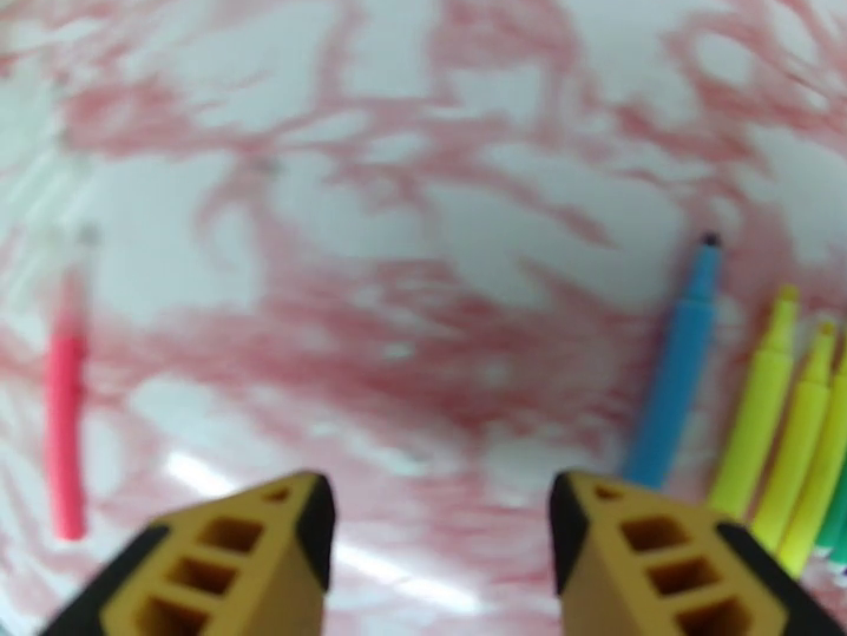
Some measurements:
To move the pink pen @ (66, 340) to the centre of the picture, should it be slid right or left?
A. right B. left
A
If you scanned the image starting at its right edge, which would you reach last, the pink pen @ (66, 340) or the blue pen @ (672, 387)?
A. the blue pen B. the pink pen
B
